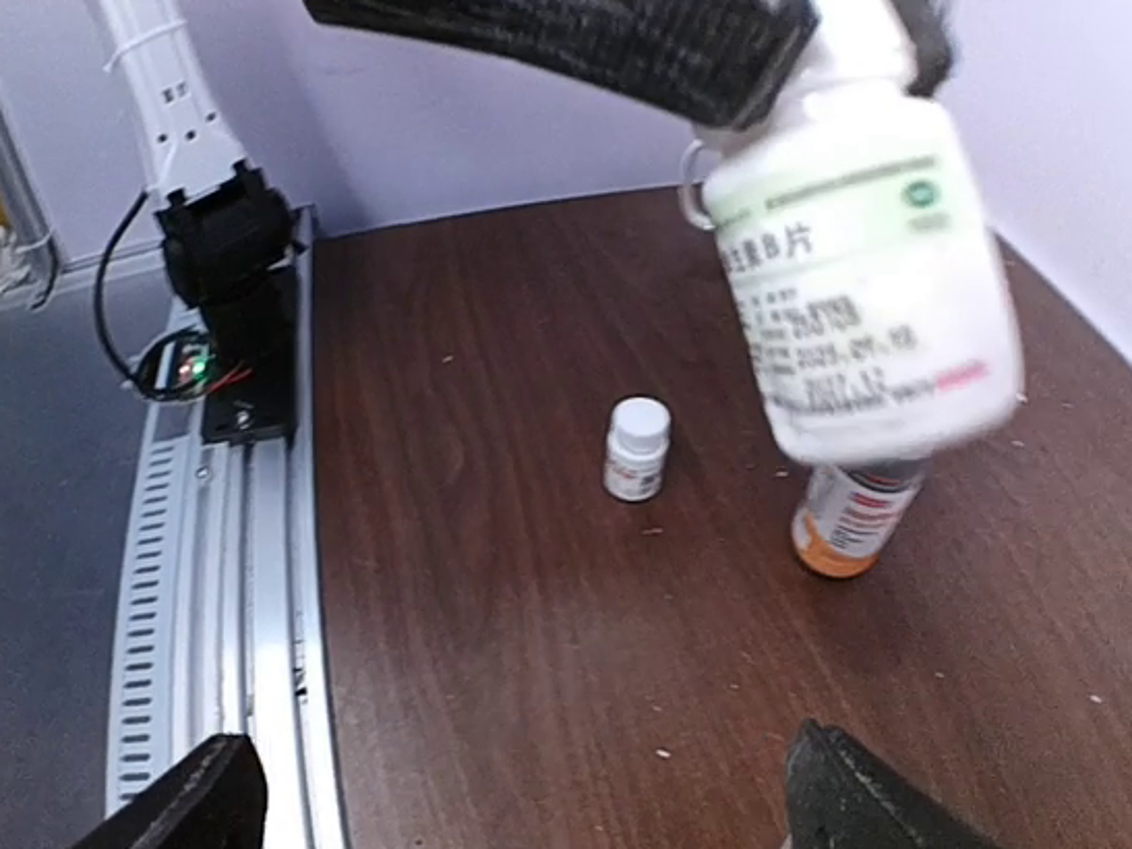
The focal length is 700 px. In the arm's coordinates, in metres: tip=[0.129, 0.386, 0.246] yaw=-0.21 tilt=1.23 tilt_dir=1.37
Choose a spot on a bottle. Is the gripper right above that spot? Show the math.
Bottle: pixel (866, 284)
Going straight down, the gripper lands: below the picture
Gap right in the picture ≈ 0.034 m
Gap up in the picture ≈ 0.021 m
Picture right, in the arm's axes = (cos(yaw), sin(yaw)) = (cos(-0.21), sin(-0.21)) = (0.978, -0.208)
Picture up, in the arm's axes = (-sin(yaw), cos(yaw)) = (0.208, 0.978)
Move = gap right * picture right + gap up * picture up = 0.034 * (0.978, -0.208) + 0.021 * (0.208, 0.978) = (0.038, 0.013) m
New position = tip + move = (0.129, 0.386) + (0.038, 0.013) = (0.167, 0.399) m
Distance to move = sqrt(0.038^2 + 0.013^2) = 0.040 m
Lined up (within 0.02 m)? 0.040 >= 0.02, so no
